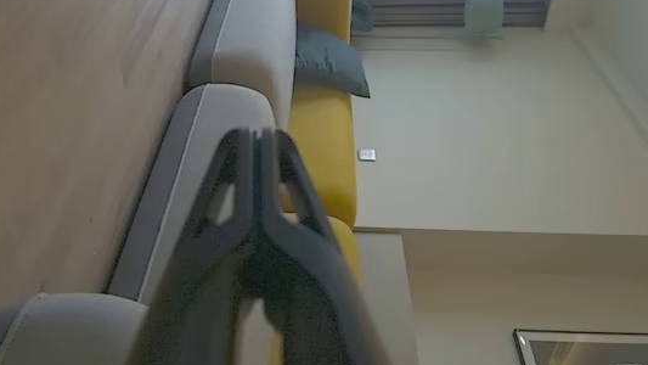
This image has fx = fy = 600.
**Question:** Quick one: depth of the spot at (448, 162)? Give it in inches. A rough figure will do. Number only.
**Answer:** 120

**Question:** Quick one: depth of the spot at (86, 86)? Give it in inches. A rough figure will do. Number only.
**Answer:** 48

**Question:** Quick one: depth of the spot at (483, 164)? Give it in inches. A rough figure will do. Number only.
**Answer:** 120

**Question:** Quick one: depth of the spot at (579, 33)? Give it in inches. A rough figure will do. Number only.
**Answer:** 155

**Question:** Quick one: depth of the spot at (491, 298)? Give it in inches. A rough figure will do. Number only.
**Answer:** 112

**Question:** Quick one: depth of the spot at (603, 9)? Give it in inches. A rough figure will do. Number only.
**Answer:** 149

